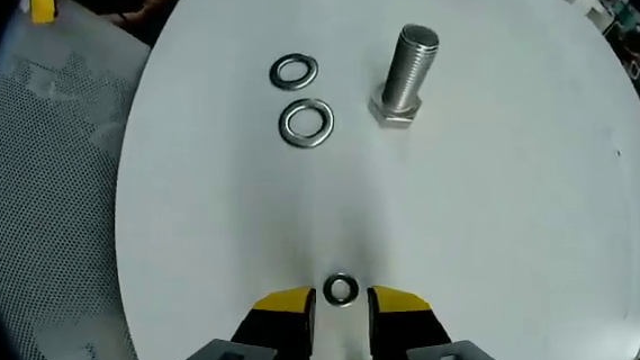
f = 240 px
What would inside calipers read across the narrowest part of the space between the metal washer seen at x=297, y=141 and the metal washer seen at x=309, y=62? About 1.0 centimeters.
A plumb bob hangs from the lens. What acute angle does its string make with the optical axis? About 16 deg.
